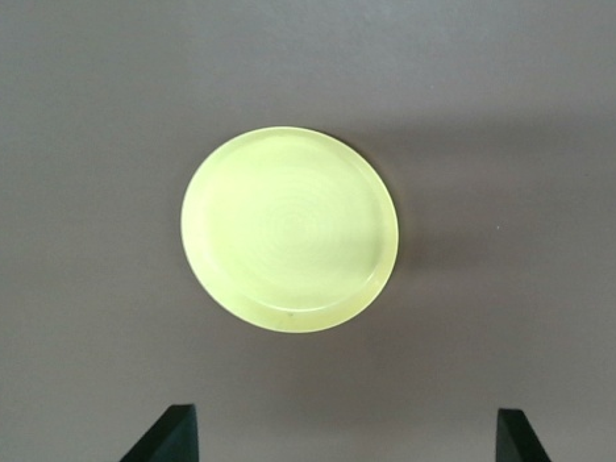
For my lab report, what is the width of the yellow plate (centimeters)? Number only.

18.7

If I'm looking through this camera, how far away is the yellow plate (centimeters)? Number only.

45.3

